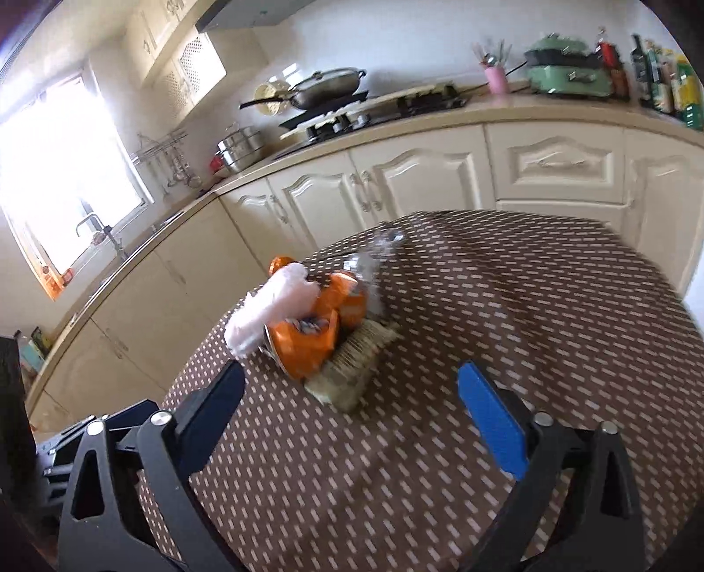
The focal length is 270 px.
Q: what is distance of the point at [245, 155] to the camera
A: 1.40m
Q: Of the brown patterned cloth @ [506, 308] and the crumpled white-pink wad @ [273, 313], which sits deeper in the scene?
A: the crumpled white-pink wad
Q: Now determine: the point at [313, 155] or the crushed orange can @ [308, 343], which is farther from the camera?
A: the point at [313, 155]
Q: Camera-to-point at [477, 322] range?
A: 0.20m
Q: camera distance: the point at [321, 301] less than the point at [233, 84]? True or false?
A: true
Q: What's the straight distance from the crushed orange can @ [308, 343] over to the crumpled white-pink wad @ [273, 313]?
A: 0.06m
Q: nearer the camera? the point at [274, 442] or the point at [413, 204]
A: the point at [274, 442]
Q: Find the distance between the point at [313, 155] and the brown patterned cloth @ [506, 308].
A: 0.83m
